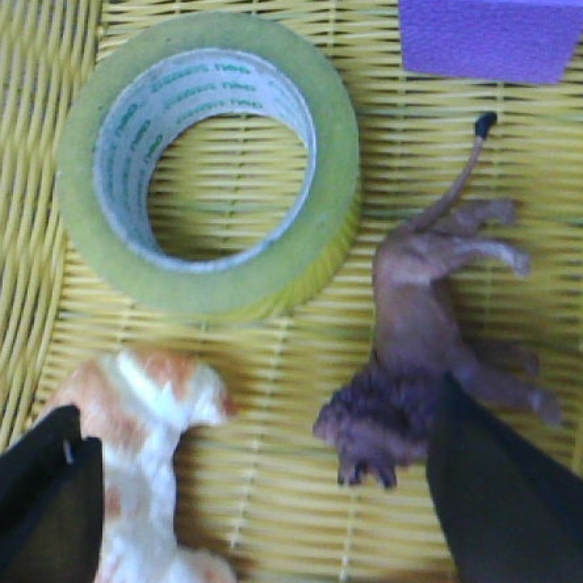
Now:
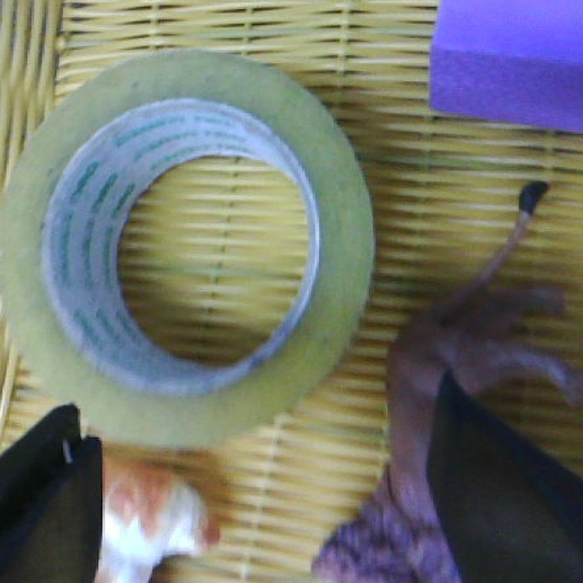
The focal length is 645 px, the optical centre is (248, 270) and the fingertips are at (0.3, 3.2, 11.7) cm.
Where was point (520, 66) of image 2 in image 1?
[465, 9]
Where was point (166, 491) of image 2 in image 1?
[192, 366]
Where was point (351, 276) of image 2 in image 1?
[341, 173]
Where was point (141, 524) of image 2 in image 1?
[172, 388]
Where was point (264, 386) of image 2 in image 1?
[274, 261]
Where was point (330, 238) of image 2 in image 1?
[324, 145]
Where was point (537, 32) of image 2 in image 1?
out of view
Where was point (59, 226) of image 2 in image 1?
[107, 152]
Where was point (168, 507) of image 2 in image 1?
[194, 378]
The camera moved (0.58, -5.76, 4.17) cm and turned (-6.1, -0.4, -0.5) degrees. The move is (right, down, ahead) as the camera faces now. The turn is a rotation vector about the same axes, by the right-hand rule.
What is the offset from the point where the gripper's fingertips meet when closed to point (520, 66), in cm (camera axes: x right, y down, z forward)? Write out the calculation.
In image 1: (465, 9)
Lens distortion: small
Corrected for the turn = (465, 9) rotated by (6.1, 0.4, 0.5) degrees = (484, -74)
Disparity in y = -74 − 66 = -140 px
Pixels from centre = -74 − 270 = -344 px
Depth = (focal length × move down − pixels from centre × move ahead) ÷ disparity = (645 × (-5.76) − (-344) × 4.17) ÷ (-140) = (-3715.2 − (-1434.48)) ÷ (-140) = -2280.72 ÷ (-140) = 16.3 cm
Right of the camera = (x − centre x) × depth ÷ focal length = (520 − 248) × 16.3 ÷ 645 = 6.9 cm
Down from the camera = (y − centre y) × depth ÷ focal length = (66 − 270) × 16.3 ÷ 645 = -5.2 cm
Offset = (right, down, depth) − fingertips = (6.9, -5.2, 16.3) − (0.3, 3.2, 11.7) = (6.6, -8.4, 4.6) cm
Is that point where the fingertips would close? no
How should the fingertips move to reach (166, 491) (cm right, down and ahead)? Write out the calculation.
In image 1: (192, 366)
Lens distortion: small
Corrected for the turn = (192, 366) rotated by (6.1, 0.4, 0.5) degrees = (197, 296)
Disparity in y = 296 − 491 = -195 px
Pixels from centre = 296 − 270 = 26 px
Depth = (focal length × move down − pixels from centre × move ahead) ÷ disparity = (645 × (-5.76) − 26 × 4.17) ÷ (-195) = (-3715.2 − 108.42) ÷ (-195) = -3823.62 ÷ (-195) = 19.6 cm
Right of the camera = (x − centre x) × depth ÷ focal length = (166 − 248) × 19.6 ÷ 645 = -2.5 cm
Down from the camera = (y − centre y) × depth ÷ focal length = (491 − 270) × 19.6 ÷ 645 = 6.7 cm
Offset = (right, down, depth) − fingertips = (-2.5, 6.7, 19.6) − (0.3, 3.2, 11.7) = (-2.8, 3.5, 7.9) cm
Is that point where the fingertips would close? no
